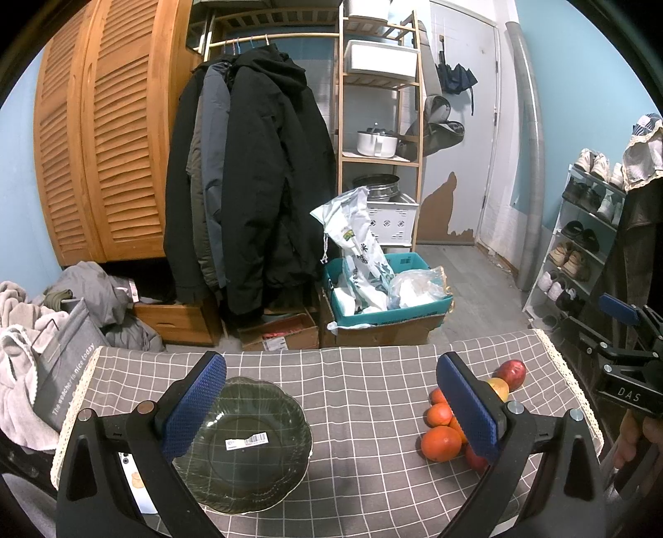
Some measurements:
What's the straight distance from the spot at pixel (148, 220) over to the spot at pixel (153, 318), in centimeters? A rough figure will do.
42
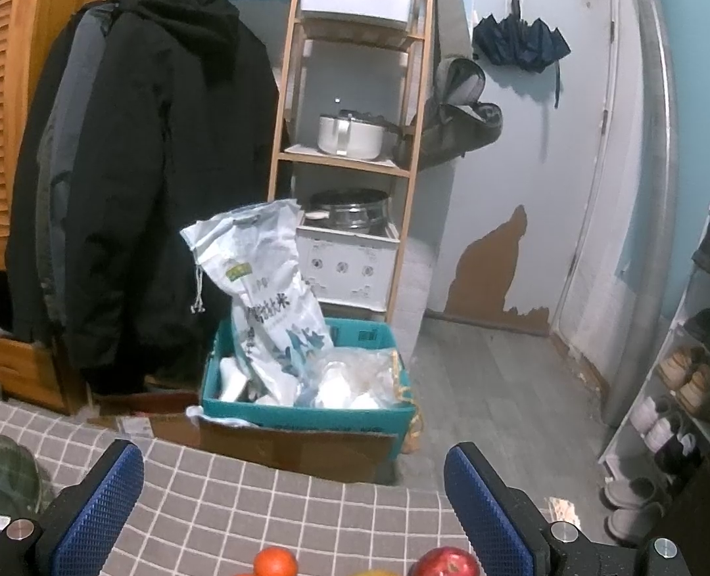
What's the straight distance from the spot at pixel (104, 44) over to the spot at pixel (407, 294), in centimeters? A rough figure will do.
106
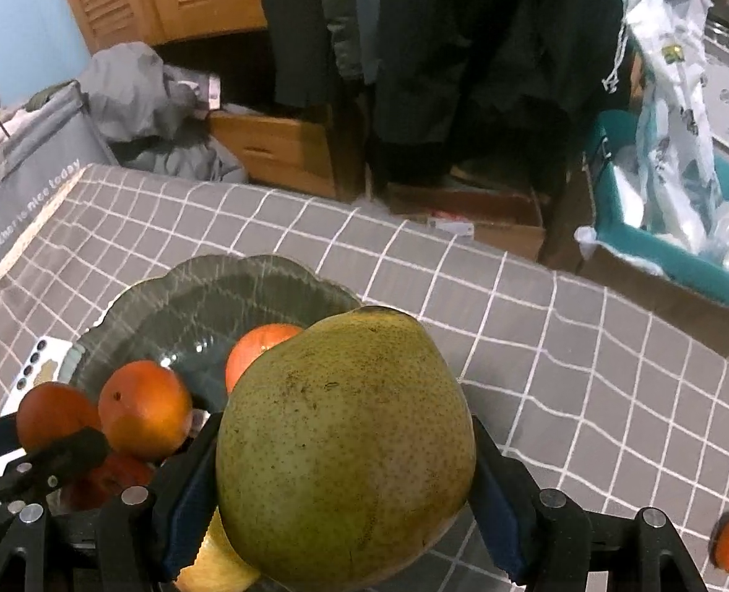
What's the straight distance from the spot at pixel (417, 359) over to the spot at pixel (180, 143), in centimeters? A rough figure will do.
83
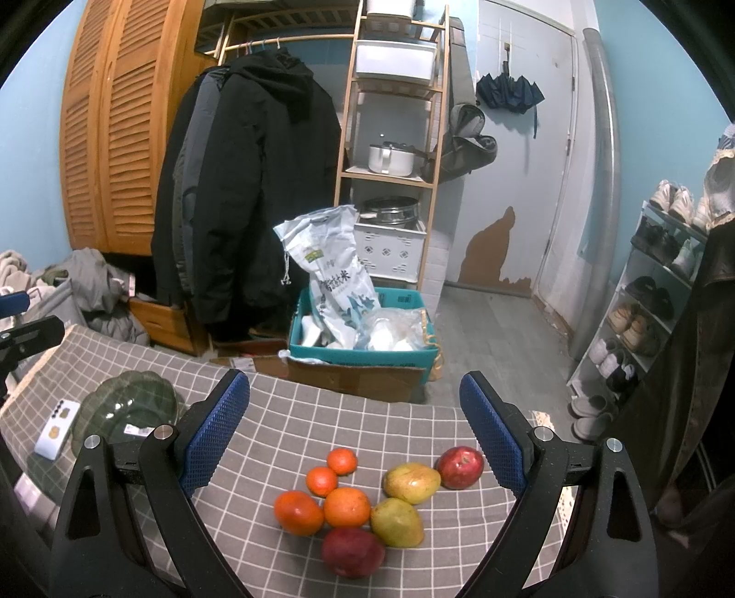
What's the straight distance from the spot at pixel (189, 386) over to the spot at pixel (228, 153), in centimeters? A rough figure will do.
53
